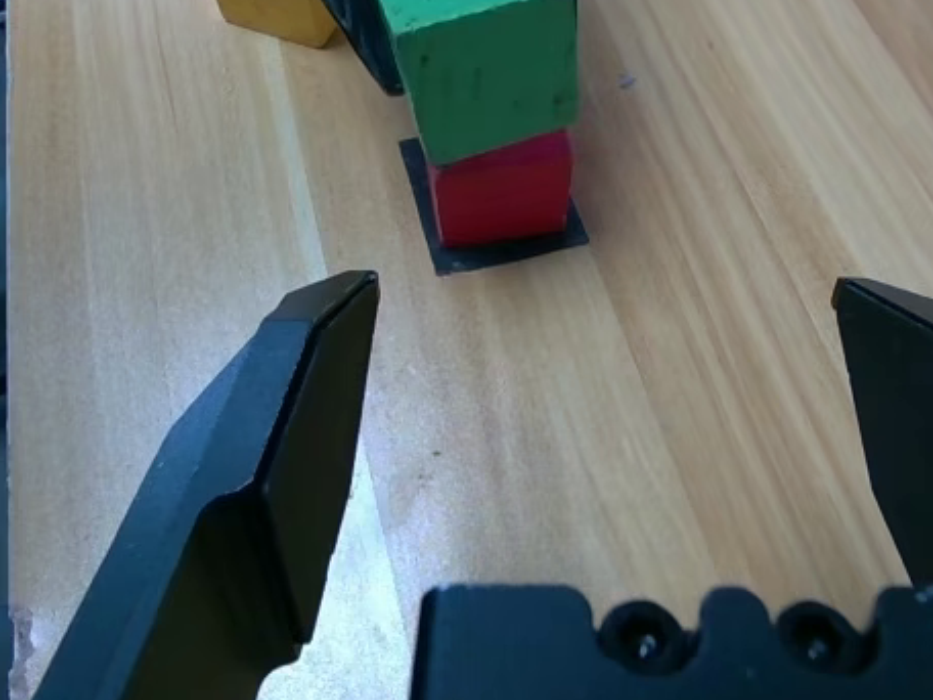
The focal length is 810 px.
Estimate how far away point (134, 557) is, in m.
0.072
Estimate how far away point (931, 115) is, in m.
0.288
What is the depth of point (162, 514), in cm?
7.5
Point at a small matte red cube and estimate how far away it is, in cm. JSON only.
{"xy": [506, 193], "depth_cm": 23.1}
